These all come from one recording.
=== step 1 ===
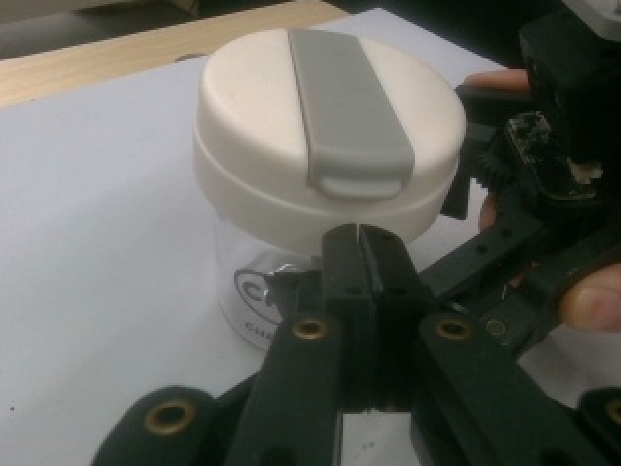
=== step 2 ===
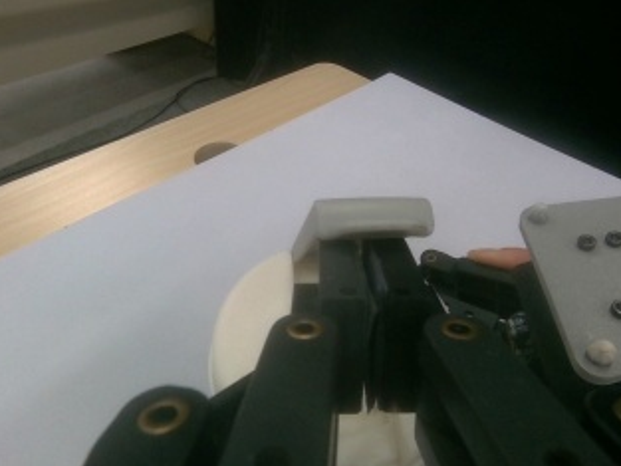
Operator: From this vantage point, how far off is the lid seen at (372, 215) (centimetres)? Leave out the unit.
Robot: 9.5
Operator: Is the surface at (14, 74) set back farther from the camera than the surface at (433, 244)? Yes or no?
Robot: yes
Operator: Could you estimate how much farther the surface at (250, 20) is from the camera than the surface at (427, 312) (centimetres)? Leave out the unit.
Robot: 145.7
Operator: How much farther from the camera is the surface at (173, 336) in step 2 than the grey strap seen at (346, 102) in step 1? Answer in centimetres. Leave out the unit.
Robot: 14.2
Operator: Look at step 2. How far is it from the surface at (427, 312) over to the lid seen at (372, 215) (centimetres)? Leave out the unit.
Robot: 2.6
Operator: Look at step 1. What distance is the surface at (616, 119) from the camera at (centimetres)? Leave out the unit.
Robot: 10.5
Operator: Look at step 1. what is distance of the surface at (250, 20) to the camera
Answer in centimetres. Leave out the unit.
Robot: 48.8
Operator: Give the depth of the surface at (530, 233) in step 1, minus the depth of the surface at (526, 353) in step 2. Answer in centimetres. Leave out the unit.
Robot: -2.0
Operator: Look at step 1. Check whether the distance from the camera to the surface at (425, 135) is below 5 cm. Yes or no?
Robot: no
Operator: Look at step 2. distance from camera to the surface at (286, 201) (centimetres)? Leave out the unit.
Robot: 35.0
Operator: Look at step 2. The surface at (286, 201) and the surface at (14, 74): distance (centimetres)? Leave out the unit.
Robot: 133.0
